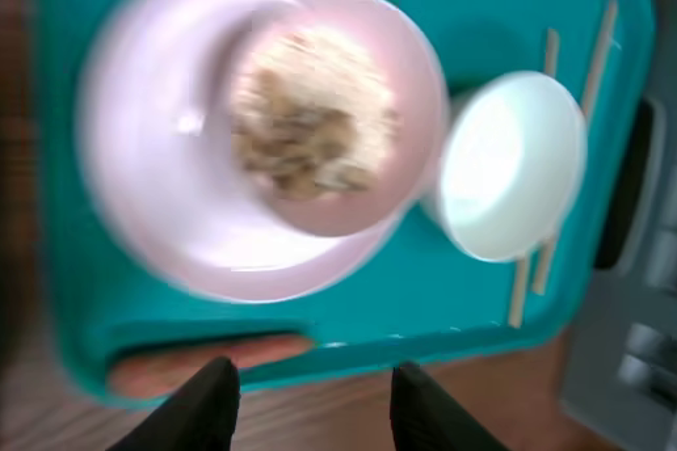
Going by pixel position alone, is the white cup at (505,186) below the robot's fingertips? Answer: No.
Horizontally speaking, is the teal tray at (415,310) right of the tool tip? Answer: Yes.
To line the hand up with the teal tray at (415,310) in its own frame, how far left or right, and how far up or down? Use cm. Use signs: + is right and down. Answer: 7.6, 13.0
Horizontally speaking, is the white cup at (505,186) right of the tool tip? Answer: Yes.
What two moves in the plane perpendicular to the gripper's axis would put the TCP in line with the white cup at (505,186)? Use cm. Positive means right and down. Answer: 13.9, 3.8
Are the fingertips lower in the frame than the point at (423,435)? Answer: No.
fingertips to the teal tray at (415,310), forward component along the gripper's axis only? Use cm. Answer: 19.8
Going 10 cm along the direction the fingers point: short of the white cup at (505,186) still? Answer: Yes.
